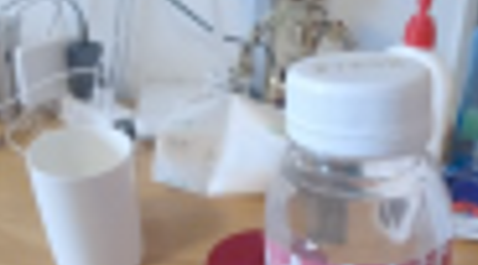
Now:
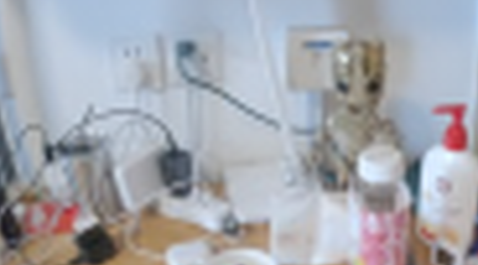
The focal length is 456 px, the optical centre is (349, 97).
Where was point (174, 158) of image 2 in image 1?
[82, 48]
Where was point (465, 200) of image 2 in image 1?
[426, 122]
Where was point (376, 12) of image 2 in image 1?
out of view
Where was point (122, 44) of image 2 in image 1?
out of view
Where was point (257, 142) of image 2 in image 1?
[188, 58]
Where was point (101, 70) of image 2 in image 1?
out of view
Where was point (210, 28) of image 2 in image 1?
out of view
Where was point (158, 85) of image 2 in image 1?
out of view
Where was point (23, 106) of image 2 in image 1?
out of view
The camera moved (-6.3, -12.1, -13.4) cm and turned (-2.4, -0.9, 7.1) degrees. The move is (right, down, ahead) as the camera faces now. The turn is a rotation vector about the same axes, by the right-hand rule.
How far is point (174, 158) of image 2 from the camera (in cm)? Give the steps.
Same point in image 1: (82, 48)
Lens distortion: too large to triangulate
Estimated depth ≈ 58.9 cm
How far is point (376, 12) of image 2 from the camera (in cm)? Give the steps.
Same point in image 1: out of view, so can't triangulate
Estimated depth ≈ 66.8 cm
